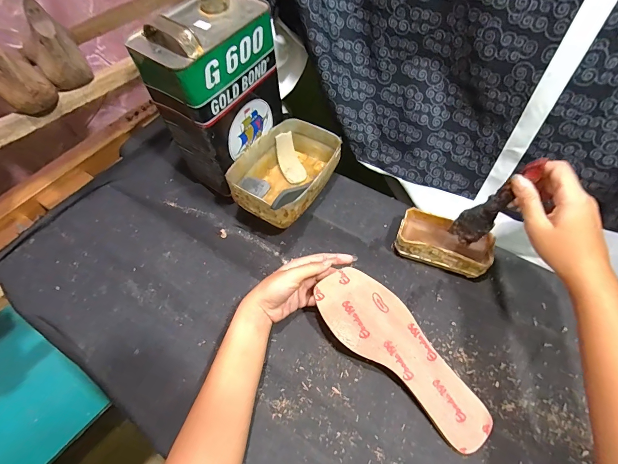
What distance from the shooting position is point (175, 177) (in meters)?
0.620

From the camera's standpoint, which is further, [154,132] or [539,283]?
[154,132]

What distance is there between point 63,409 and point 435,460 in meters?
0.664

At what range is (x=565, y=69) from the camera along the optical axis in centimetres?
40.9

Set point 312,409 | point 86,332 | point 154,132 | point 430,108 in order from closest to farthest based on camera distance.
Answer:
point 312,409
point 86,332
point 430,108
point 154,132

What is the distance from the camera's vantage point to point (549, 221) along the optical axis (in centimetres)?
31.2

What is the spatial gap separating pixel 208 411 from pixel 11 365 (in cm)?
58.7

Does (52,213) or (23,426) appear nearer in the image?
(52,213)

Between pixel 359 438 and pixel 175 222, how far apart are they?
0.414 metres

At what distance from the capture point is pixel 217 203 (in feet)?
1.955

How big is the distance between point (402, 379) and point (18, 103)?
55.4cm

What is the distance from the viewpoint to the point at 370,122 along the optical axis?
0.615 meters

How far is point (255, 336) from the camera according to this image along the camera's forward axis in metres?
0.378

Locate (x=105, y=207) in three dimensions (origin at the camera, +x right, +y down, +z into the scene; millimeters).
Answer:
(-341, -42, 550)

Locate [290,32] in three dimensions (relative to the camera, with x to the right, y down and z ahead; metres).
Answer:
(-0.036, -0.380, 0.626)

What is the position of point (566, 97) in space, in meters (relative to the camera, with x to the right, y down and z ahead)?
(0.335, -0.174, 0.427)

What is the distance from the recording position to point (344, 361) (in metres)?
0.411

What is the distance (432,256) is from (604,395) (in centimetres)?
22.8

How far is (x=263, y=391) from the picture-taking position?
1.300 feet

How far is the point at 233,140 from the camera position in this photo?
1.599ft

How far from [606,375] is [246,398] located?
319 mm

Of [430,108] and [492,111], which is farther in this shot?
[430,108]

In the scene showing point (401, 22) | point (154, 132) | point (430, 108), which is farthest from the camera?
point (154, 132)
